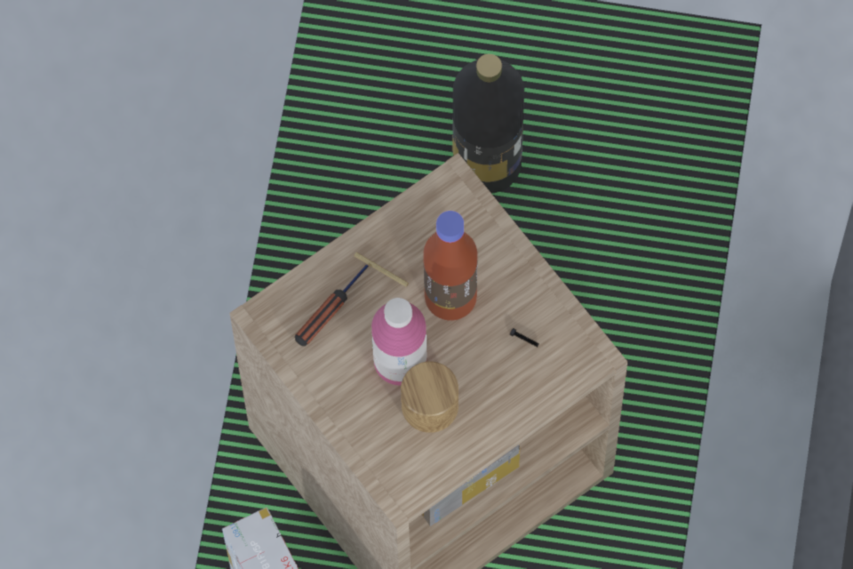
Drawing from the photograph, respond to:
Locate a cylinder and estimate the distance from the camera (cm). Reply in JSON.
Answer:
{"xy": [429, 396], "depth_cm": 418.7}

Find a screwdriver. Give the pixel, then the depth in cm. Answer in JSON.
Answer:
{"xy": [324, 313], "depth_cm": 426.9}

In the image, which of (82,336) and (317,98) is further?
(82,336)

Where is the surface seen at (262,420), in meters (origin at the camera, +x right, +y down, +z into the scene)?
(-0.199, 0.165, 4.565)

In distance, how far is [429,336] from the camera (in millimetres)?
4278

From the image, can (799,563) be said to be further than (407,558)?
Yes

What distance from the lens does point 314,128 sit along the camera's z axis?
4.828m

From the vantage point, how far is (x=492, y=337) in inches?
168.38

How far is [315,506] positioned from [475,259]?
1.889 ft

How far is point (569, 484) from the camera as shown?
182.90 inches

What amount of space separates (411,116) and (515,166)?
16.6 cm

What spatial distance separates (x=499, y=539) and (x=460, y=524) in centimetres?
21.5

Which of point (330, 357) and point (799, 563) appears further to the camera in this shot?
point (799, 563)

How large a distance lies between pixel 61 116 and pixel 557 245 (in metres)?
1.312

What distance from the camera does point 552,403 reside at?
13.942ft

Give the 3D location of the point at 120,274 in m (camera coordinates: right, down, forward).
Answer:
(-0.468, -0.016, 5.749)

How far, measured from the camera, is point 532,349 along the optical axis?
14.013ft

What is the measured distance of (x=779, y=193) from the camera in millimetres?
5785

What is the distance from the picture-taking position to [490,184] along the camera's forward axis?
476.5cm
